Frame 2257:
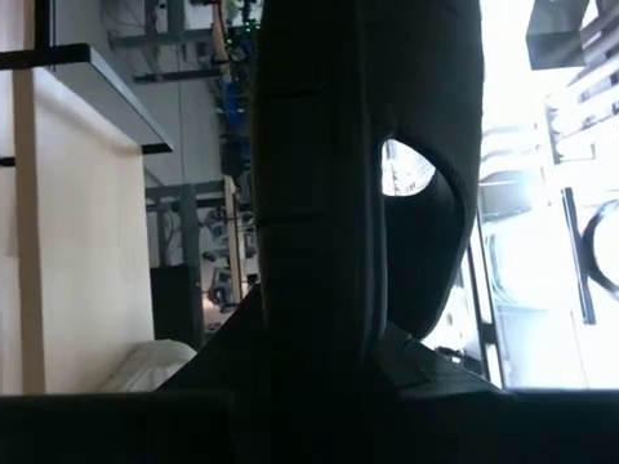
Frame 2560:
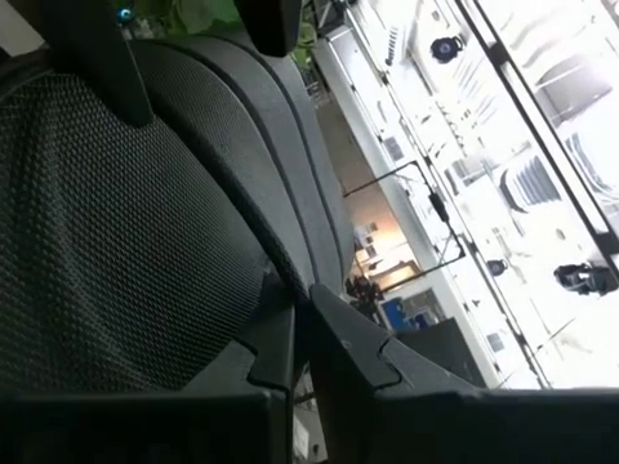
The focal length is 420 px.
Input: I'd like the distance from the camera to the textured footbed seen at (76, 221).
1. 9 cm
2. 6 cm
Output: 1
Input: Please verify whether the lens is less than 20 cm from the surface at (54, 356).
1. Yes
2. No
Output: 1
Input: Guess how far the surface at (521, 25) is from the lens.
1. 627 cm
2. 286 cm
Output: 2
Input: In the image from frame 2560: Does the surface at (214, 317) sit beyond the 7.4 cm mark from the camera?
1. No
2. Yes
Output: 2
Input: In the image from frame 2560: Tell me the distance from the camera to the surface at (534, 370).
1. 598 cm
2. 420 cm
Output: 2
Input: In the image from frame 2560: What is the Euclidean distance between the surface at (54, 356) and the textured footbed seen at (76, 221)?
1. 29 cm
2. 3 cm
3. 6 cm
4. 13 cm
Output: 2
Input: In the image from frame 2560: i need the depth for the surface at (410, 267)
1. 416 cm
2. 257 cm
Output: 1
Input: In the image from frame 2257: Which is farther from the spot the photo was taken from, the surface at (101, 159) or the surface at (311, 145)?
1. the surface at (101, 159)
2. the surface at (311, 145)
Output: 1
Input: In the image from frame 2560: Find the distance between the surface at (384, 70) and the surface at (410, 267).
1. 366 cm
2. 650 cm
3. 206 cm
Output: 3
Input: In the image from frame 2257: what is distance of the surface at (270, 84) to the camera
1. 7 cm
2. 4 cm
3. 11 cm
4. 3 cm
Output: 1
